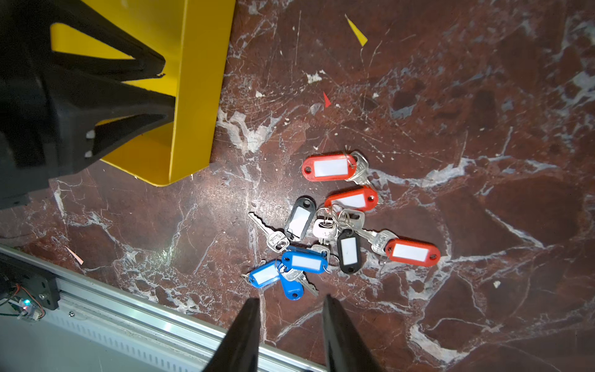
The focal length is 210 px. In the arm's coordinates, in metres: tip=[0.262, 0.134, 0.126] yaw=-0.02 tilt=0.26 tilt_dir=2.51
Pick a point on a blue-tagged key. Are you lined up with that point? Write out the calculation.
Blue-tagged key: pixel (263, 275)
Spot straight below the gripper: (317, 202)
Gap right in the image ≈ -0.058 m
Gap up in the image ≈ -0.090 m
Image right, in the arm's axes = (cos(yaw), sin(yaw)) = (cos(-0.02), sin(-0.02)) = (1.000, -0.020)
Image up, in the arm's axes = (-sin(yaw), cos(yaw)) = (0.020, 1.000)
Move = gap right * image right + gap up * image up = -0.058 * (1.000, -0.020) + (-0.090) * (0.020, 1.000) = (-0.060, -0.089) m
New position = tip + move = (0.262, 0.134) + (-0.060, -0.089) = (0.202, 0.045) m
Length of the move = sqrt((-0.060)^2 + (-0.089)^2) = 0.107 m
Lined up (within 0.02 m)? 0.107 >= 0.02, so no
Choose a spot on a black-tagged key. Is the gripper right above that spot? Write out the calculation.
Black-tagged key: pixel (348, 241)
Spot straight below the gripper: (317, 202)
Gap right in the image ≈ 0.033 m
Gap up in the image ≈ -0.033 m
Image right, in the arm's axes = (cos(yaw), sin(yaw)) = (cos(-0.02), sin(-0.02)) = (1.000, -0.020)
Image up, in the arm's axes = (-sin(yaw), cos(yaw)) = (0.020, 1.000)
Move = gap right * image right + gap up * image up = 0.033 * (1.000, -0.020) + (-0.033) * (0.020, 1.000) = (0.032, -0.034) m
New position = tip + move = (0.262, 0.134) + (0.032, -0.034) = (0.294, 0.100) m
Length of the move = sqrt(0.032^2 + (-0.034)^2) = 0.047 m
Lined up (within 0.02 m)? 0.047 >= 0.02, so no
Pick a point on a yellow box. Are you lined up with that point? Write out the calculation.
Yellow box: pixel (168, 31)
Spot straight below the gripper: (317, 202)
Gap right in the image ≈ -0.136 m
Gap up in the image ≈ 0.141 m
Image right, in the arm's axes = (cos(yaw), sin(yaw)) = (cos(-0.02), sin(-0.02)) = (1.000, -0.020)
Image up, in the arm's axes = (-sin(yaw), cos(yaw)) = (0.020, 1.000)
Move = gap right * image right + gap up * image up = -0.136 * (1.000, -0.020) + 0.141 * (0.020, 1.000) = (-0.133, 0.144) m
New position = tip + move = (0.262, 0.134) + (-0.133, 0.144) = (0.129, 0.278) m
Length of the move = sqrt((-0.133)^2 + 0.144^2) = 0.196 m
Lined up (within 0.02 m)? 0.196 >= 0.02, so no
